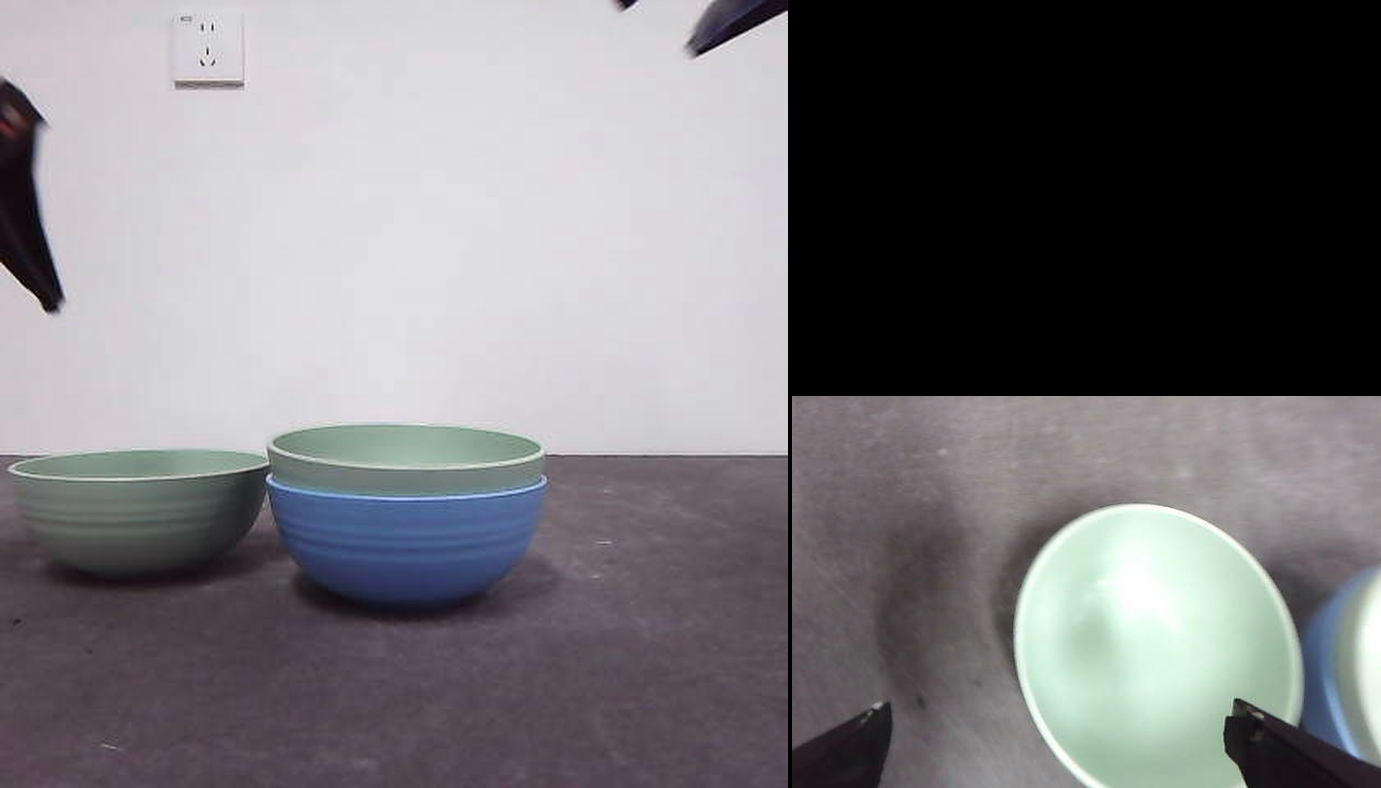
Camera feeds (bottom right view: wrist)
the lone green bowl at (1158,661) side-to-side offset: right by 5.4 centimetres
TCP to the blue bowl at (1323,684) along tool axis: 10.5 centimetres
TCP lateral offset to the blue bowl at (1323,684): right by 12.9 centimetres
camera depth of the lone green bowl at (1158,661): 27.9 centimetres
